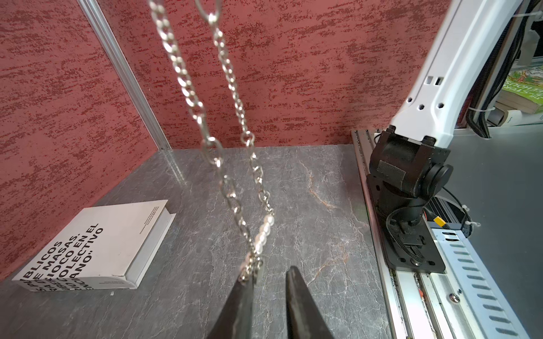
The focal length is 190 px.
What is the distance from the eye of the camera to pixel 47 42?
1.562ft

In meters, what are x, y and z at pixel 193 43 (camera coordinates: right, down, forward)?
(-0.225, -0.345, 0.561)

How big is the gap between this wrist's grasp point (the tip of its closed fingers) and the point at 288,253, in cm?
25.0

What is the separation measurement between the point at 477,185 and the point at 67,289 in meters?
0.788

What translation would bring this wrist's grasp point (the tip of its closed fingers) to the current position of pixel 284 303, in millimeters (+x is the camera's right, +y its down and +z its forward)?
(21, 129, 175)

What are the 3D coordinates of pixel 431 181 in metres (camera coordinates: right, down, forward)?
(0.205, 0.015, 0.241)

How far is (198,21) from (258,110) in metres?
0.275

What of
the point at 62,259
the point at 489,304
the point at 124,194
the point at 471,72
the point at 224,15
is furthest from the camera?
the point at 124,194

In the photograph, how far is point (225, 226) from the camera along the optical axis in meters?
0.397

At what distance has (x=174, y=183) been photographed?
1.808 feet

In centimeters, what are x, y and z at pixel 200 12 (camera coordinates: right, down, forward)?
(-18.1, -38.2, 49.9)

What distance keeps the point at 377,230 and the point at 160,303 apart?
0.371 metres

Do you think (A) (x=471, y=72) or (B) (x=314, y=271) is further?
(B) (x=314, y=271)

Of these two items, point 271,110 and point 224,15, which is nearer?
point 224,15

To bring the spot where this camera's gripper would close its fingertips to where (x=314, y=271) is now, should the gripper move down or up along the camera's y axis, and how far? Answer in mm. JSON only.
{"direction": "down", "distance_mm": 100}

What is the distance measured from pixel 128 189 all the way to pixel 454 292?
740 mm

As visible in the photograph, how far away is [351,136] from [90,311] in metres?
0.692

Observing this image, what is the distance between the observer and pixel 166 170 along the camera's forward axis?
616 millimetres

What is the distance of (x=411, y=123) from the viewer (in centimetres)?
24.8

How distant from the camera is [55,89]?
0.492 m

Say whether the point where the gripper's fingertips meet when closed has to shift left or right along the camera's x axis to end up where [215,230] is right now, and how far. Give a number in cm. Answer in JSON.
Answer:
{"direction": "left", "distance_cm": 11.1}

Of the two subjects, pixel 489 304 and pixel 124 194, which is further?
pixel 124 194

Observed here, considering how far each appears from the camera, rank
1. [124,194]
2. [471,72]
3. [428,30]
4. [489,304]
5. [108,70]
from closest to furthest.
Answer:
[471,72] → [489,304] → [428,30] → [124,194] → [108,70]

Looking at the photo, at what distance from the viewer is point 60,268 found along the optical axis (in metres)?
0.331

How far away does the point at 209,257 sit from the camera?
34.6 centimetres

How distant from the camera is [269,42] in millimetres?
517

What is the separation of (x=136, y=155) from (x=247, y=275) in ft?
2.589
